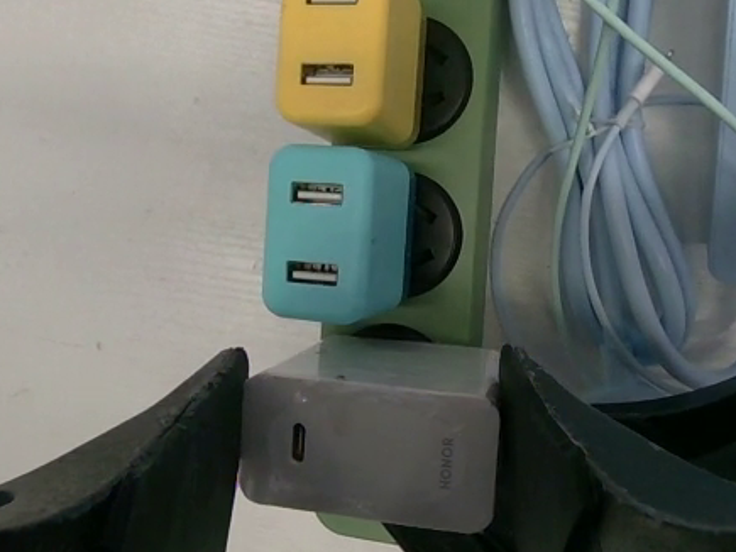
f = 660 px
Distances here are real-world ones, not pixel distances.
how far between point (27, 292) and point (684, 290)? 25.5 centimetres
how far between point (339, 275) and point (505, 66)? 12.1 centimetres
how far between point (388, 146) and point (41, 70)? 15.8 centimetres
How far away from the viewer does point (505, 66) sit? 22.8 centimetres
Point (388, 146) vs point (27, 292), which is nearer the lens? point (388, 146)
